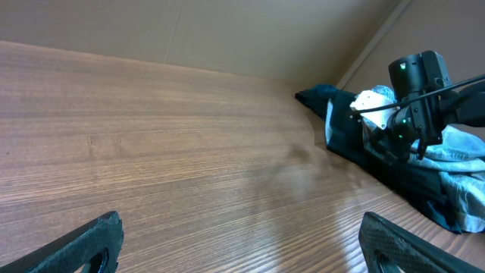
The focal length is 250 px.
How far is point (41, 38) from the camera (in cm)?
46.3
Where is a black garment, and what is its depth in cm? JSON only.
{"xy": [413, 180], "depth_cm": 53.2}
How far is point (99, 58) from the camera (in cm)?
51.7
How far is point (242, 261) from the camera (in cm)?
27.7
